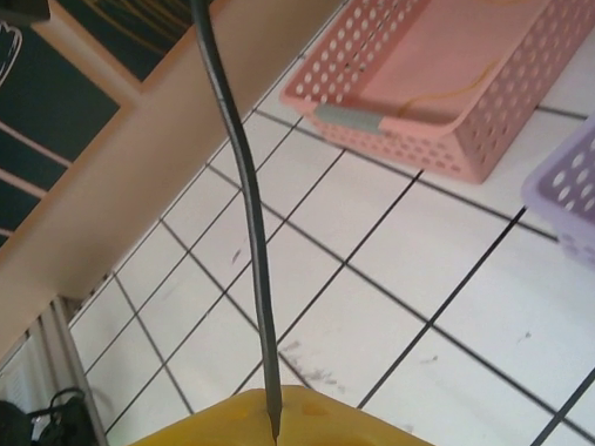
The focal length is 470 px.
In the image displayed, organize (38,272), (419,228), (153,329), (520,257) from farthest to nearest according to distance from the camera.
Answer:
(38,272) > (153,329) > (419,228) > (520,257)

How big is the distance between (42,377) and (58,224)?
212 millimetres

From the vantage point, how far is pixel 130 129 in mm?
653

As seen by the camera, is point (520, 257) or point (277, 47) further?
point (277, 47)

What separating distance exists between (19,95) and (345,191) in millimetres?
425

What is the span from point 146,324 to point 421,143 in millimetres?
365

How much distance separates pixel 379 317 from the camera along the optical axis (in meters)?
0.376

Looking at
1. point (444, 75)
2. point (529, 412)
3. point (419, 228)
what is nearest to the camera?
point (529, 412)

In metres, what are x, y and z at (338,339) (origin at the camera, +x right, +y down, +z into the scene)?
(0.034, 0.097, 0.384)

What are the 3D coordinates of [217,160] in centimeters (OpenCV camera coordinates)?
(-11.0, -8.6, 63.5)

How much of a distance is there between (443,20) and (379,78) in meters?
0.090

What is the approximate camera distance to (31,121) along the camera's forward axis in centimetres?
57.8

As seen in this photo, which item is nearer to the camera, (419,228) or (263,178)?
(419,228)

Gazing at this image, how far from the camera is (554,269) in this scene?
325 mm

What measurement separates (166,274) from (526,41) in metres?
0.436

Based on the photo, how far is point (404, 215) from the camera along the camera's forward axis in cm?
41.6

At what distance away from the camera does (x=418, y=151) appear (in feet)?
1.301

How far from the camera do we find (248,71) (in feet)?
2.331

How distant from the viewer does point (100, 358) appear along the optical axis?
54.4 cm

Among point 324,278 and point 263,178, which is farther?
point 263,178

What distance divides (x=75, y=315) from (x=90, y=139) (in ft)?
0.824

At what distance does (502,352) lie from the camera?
12.30 inches

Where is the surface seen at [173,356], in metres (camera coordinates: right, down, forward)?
(-0.132, 0.141, 0.479)
